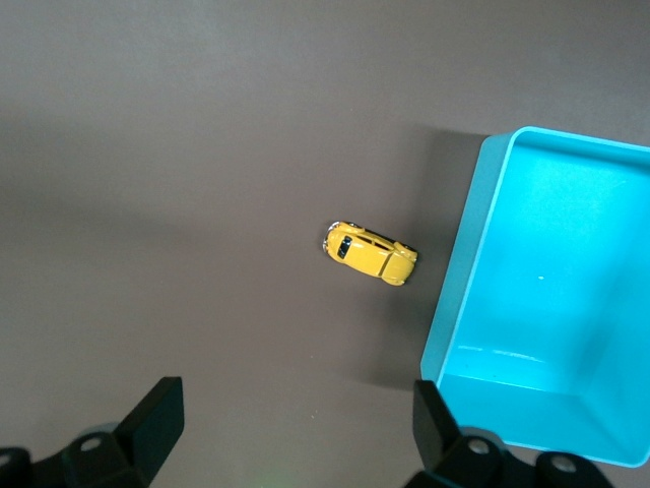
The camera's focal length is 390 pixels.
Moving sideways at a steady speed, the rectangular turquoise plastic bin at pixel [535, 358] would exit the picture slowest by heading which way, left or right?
left
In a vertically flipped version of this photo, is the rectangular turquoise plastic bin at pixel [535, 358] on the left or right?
right
